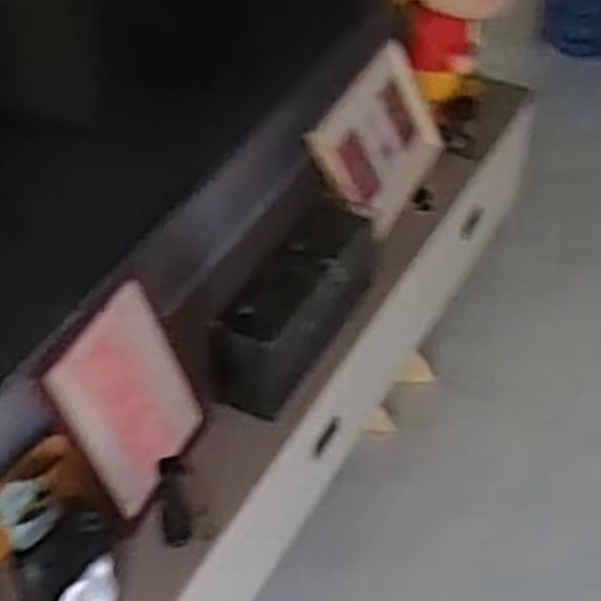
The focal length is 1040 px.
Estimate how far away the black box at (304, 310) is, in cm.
152.0
